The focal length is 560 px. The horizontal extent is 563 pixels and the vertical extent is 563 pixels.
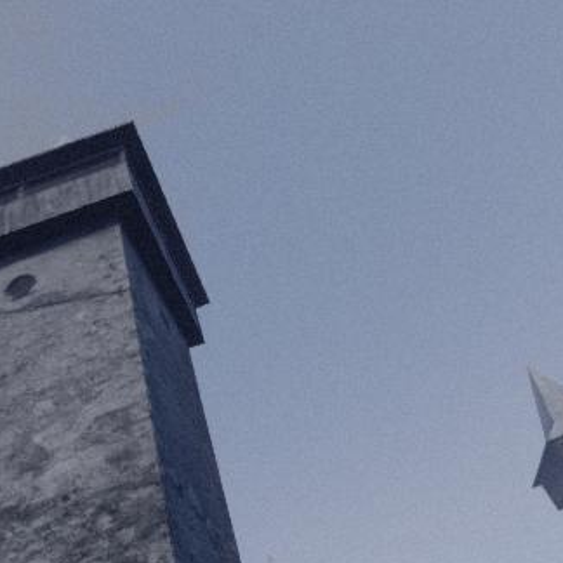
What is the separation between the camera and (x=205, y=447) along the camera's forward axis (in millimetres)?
8892

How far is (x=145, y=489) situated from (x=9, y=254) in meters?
5.40

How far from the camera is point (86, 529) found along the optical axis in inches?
211

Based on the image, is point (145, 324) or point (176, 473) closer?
point (176, 473)

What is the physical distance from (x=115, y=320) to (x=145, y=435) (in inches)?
79.9

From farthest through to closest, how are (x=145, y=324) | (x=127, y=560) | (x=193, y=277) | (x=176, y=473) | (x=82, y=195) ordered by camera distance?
(x=193, y=277) → (x=82, y=195) → (x=145, y=324) → (x=176, y=473) → (x=127, y=560)

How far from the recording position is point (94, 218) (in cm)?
924

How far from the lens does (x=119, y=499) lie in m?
5.54

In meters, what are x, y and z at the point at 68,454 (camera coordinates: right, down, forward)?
(-2.48, 2.01, 6.10)

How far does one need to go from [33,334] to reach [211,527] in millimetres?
3669

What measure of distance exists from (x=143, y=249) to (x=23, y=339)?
112 inches

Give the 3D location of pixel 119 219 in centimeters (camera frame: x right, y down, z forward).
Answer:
(-269, -94, 930)

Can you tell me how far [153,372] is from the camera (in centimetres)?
733

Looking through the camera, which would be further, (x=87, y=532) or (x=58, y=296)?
(x=58, y=296)

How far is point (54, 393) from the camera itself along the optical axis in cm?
683

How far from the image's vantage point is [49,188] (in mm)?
9647

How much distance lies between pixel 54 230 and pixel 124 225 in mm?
1105

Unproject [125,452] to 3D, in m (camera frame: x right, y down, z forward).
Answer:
(-1.76, 1.93, 5.95)

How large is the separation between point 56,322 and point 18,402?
1347mm

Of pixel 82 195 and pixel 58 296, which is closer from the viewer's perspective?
pixel 58 296

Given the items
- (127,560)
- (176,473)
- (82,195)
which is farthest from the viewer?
(82,195)

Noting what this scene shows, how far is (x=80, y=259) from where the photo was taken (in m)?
8.69

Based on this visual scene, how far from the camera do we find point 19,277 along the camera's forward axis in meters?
8.75
